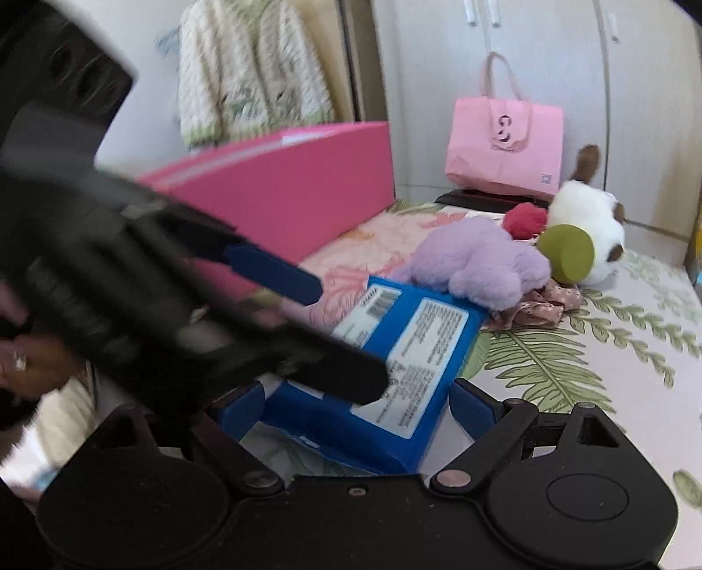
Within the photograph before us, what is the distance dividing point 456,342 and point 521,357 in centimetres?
4.6

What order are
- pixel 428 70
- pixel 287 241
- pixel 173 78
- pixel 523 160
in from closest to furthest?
pixel 287 241 → pixel 523 160 → pixel 428 70 → pixel 173 78

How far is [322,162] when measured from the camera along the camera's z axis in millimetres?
285

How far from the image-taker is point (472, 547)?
0.039 m

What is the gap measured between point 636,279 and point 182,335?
1.143 ft

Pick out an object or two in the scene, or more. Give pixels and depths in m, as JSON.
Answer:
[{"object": "floral cloth", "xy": [571, 364], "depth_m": 0.163}]

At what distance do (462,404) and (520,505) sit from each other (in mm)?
71

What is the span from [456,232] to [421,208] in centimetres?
19.6

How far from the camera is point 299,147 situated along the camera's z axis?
258 mm

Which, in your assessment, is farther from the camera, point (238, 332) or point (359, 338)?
point (359, 338)

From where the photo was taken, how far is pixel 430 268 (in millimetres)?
208

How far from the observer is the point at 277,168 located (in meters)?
0.247

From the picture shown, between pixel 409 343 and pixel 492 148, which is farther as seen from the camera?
pixel 492 148

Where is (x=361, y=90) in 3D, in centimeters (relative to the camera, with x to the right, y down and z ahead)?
(2.0, -83.7, 104.1)

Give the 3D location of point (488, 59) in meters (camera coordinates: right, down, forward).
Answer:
(0.378, -0.717, 0.671)

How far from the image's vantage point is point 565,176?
2.468 ft

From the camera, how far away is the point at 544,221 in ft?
0.803

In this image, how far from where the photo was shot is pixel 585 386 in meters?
0.149
